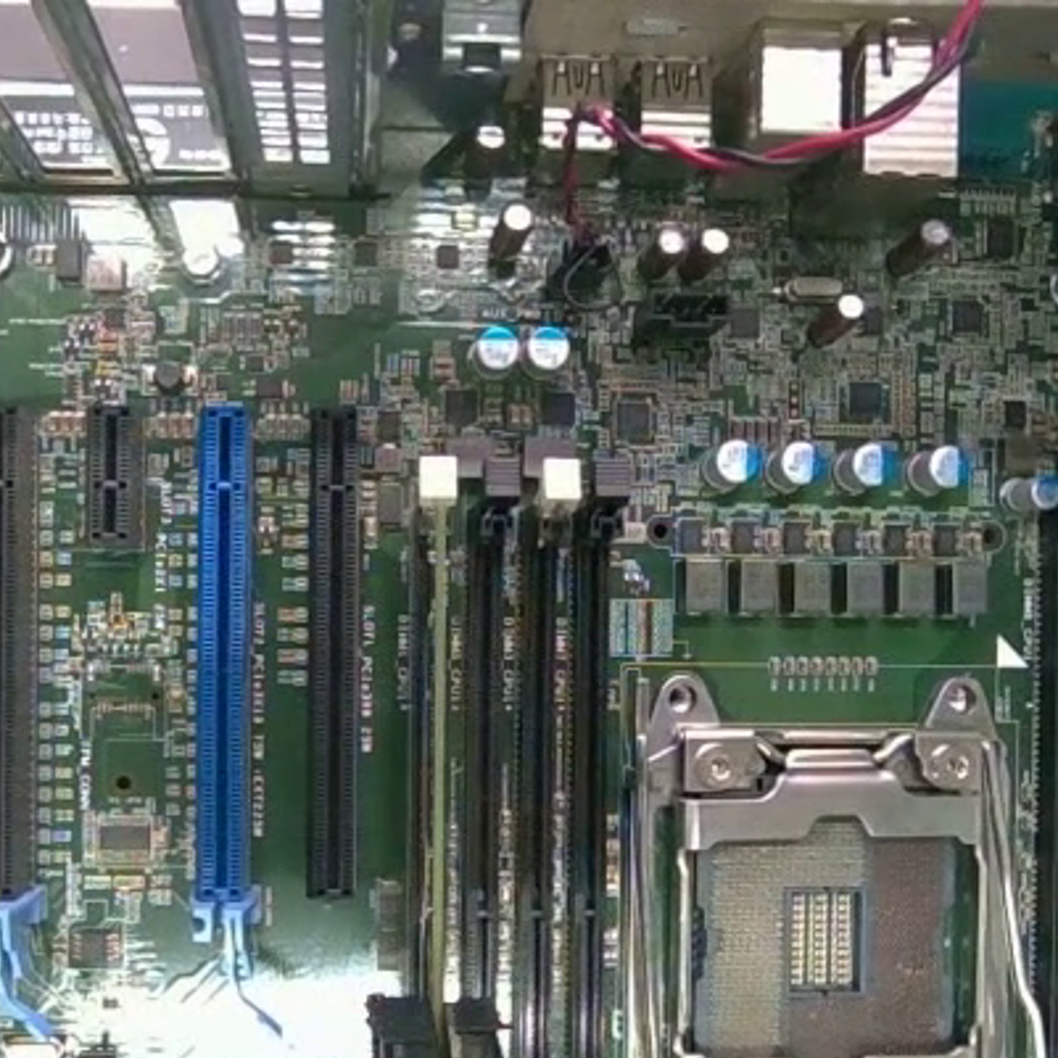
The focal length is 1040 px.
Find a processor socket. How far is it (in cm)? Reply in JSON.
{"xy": [824, 964], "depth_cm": 20.4}
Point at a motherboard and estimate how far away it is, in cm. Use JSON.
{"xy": [244, 631], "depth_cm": 19.8}
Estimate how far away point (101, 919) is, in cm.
20.1
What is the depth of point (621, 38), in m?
0.179
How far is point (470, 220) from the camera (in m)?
0.204
